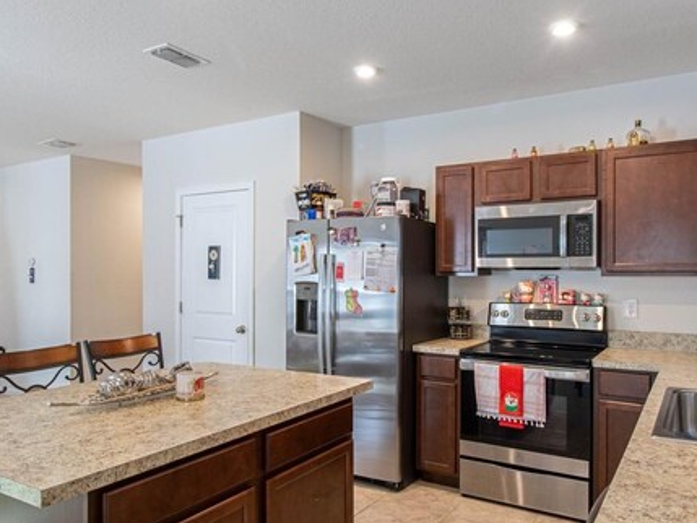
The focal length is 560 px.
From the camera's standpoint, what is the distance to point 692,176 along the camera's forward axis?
123 inches

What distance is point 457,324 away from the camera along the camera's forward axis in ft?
13.3

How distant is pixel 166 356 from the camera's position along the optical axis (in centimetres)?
497

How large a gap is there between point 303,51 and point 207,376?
181 cm

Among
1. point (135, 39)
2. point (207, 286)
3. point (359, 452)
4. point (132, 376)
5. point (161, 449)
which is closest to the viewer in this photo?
point (161, 449)

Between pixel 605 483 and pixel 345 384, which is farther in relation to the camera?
pixel 605 483

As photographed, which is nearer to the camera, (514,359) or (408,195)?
(514,359)

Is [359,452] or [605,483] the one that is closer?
[605,483]

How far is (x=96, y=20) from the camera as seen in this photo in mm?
2734

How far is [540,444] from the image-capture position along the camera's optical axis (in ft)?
10.4

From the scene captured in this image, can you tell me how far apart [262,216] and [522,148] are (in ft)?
6.51

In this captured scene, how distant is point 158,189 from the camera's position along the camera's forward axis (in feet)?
16.7

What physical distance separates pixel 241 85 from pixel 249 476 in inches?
103

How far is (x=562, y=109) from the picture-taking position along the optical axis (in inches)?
150

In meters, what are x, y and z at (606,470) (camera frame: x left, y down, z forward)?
(-1.40, 1.13, 3.01)

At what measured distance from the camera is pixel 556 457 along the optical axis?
3.13 metres

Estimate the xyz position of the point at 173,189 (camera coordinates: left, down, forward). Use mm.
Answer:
(1541, -632, 4963)

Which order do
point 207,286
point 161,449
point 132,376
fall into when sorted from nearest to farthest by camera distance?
point 161,449 < point 132,376 < point 207,286

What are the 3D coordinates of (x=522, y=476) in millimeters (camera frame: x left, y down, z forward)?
(-1012, 1254, 3229)

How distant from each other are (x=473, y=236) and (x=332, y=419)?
1989mm

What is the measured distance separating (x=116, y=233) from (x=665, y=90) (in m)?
5.23

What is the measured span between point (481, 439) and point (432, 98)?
2.27m

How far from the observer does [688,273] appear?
3.16m
